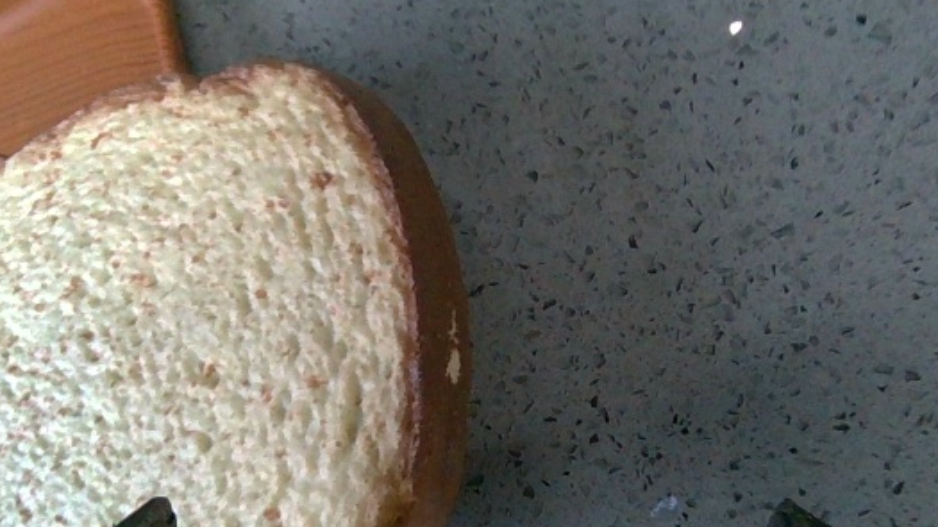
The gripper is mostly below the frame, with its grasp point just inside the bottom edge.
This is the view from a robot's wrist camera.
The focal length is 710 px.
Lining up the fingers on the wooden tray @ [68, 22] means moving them 0.105 m left and 0.053 m up.
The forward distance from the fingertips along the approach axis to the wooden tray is 0.142 m.
